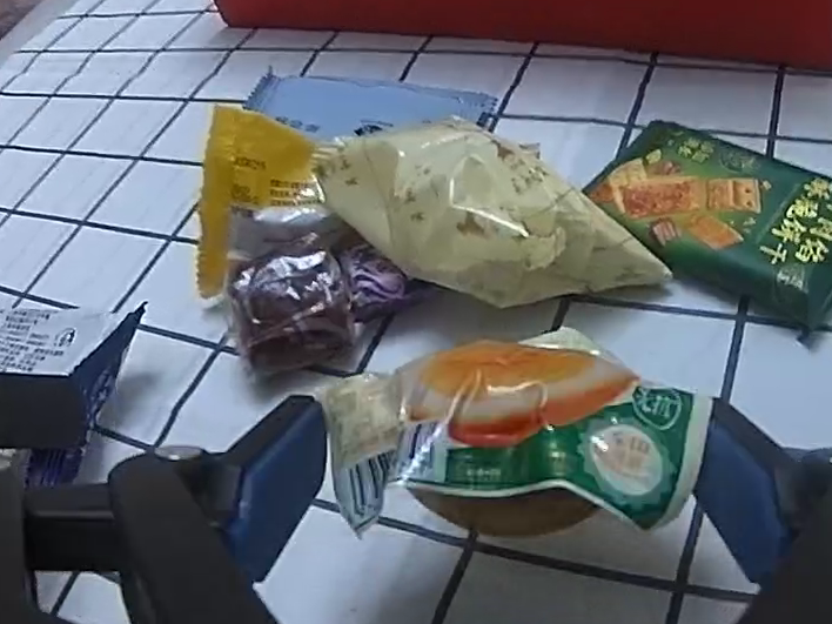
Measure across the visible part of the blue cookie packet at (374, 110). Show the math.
True size ≈ 8.8 cm
Edge pixels: (247, 102), (491, 118)
Size in the image = √((491 - 247)² + (118 - 102)²) = 245 px
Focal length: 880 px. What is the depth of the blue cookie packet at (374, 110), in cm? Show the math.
Distance from the camera = focal length · true size / size in the image = 880 · 8.8 / 245 = 31.6 cm
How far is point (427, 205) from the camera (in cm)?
21.2
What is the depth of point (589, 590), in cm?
17.3
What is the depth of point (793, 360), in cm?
20.9
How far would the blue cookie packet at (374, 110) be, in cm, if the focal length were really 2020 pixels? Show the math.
Distance from the camera = focal length · true size / size in the image = 2020 · 8.8 / 245 = 72.6 cm
